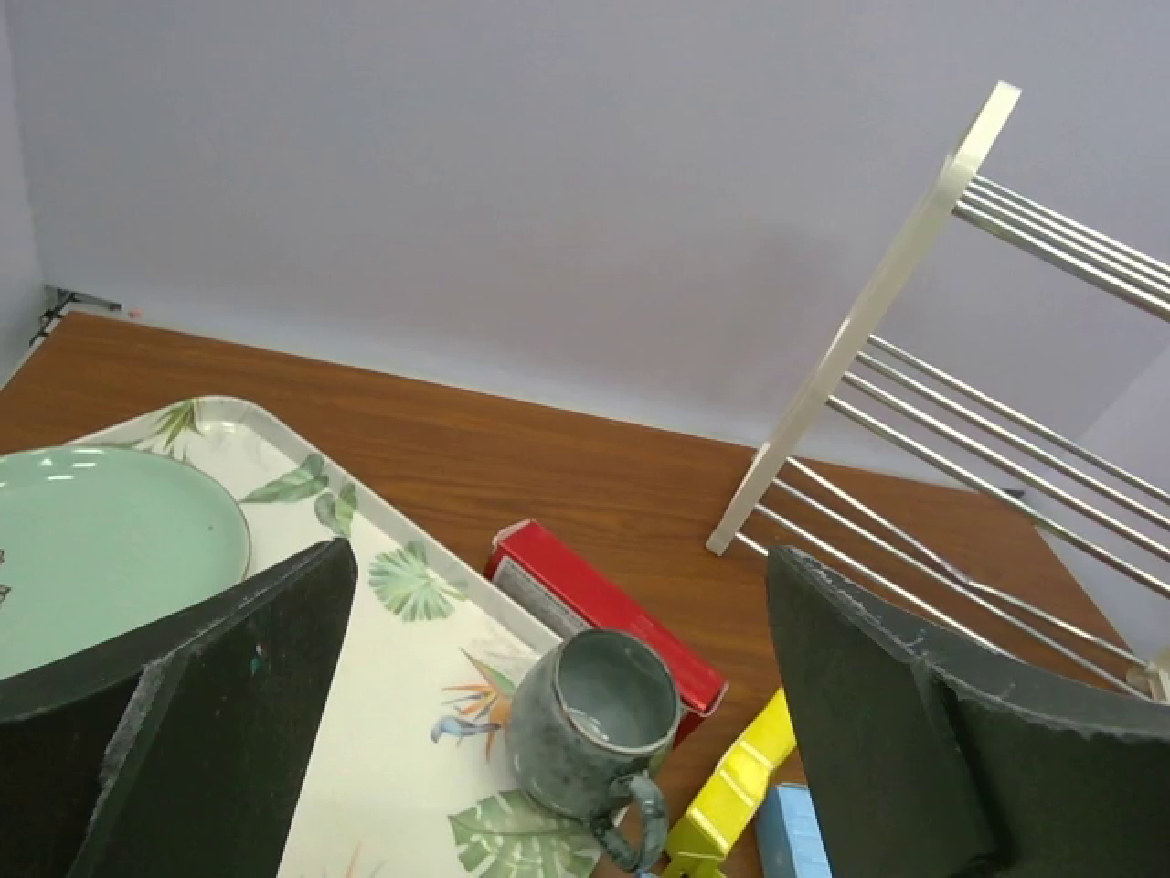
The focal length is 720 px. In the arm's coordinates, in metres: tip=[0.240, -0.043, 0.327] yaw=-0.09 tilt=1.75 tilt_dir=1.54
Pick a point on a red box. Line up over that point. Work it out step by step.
Red box: at (534, 567)
Where the gripper would land: below the image
Error right in the image ≈ 0.054 m
Error up in the image ≈ 0.253 m
Image right, in the arm's axes = (cos(yaw), sin(yaw)) = (cos(-0.09), sin(-0.09)) = (0.996, -0.090)
Image up, in the arm's axes = (-sin(yaw), cos(yaw)) = (0.090, 0.996)
Move = error right · image right + error up · image up = 0.054 · (0.996, -0.090) + 0.253 · (0.090, 0.996) = (0.077, 0.247) m
Goal = tip + move = (0.240, -0.043) + (0.077, 0.247) = (0.317, 0.204) m
Length of the move = √(0.077² + 0.247²) = 0.259 m
Lined up to begin with (within 0.02 m)? 0.259 ≥ 0.02, so no
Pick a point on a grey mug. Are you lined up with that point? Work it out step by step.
Grey mug: at (624, 705)
Where the gripper would land: below the image
Error right in the image ≈ 0.121 m
Error up in the image ≈ 0.159 m
Image right, in the arm's axes = (cos(yaw), sin(yaw)) = (cos(-0.09), sin(-0.09)) = (0.996, -0.090)
Image up, in the arm's axes = (-sin(yaw), cos(yaw)) = (0.090, 0.996)
Move = error right · image right + error up · image up = 0.121 · (0.996, -0.090) + 0.159 · (0.090, 0.996) = (0.135, 0.147) m
Goal = tip + move = (0.240, -0.043) + (0.135, 0.147) = (0.375, 0.104) m
Length of the move = √(0.135² + 0.147²) = 0.200 m
Lined up (within 0.02 m)? 0.200 ≥ 0.02, so no
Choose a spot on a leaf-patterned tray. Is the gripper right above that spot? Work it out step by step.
Leaf-patterned tray: at (408, 794)
Where the gripper would land: below the image
Error right in the image ≈ 0.001 m
Error up in the image ≈ 0.099 m
Image right, in the arm's axes = (cos(yaw), sin(yaw)) = (cos(-0.09), sin(-0.09)) = (0.996, -0.090)
Image up, in the arm's axes = (-sin(yaw), cos(yaw)) = (0.090, 0.996)
Move = error right · image right + error up · image up = 0.001 · (0.996, -0.090) + 0.099 · (0.090, 0.996) = (0.010, 0.099) m
Goal = tip + move = (0.240, -0.043) + (0.010, 0.099) = (0.250, 0.056) m
Length of the move = √(0.010² + 0.099²) = 0.100 m
Lined up (within 0.02 m)? 0.100 ≥ 0.02, so no
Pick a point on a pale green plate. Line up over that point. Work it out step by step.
Pale green plate: at (119, 538)
Where the gripper would land: below the image
Error right in the image ≈ -0.213 m
Error up in the image ≈ 0.223 m
Image right, in the arm's axes = (cos(yaw), sin(yaw)) = (cos(-0.09), sin(-0.09)) = (0.996, -0.090)
Image up, in the arm's axes = (-sin(yaw), cos(yaw)) = (0.090, 0.996)
Move = error right · image right + error up · image up = -0.213 · (0.996, -0.090) + 0.223 · (0.090, 0.996) = (-0.192, 0.241) m
Goal = tip + move = (0.240, -0.043) + (-0.192, 0.241) = (0.048, 0.198) m
Length of the move = √((-0.192)² + 0.241²) = 0.308 m
Lined up to begin with (within 0.02 m)? 0.308 ≥ 0.02, so no
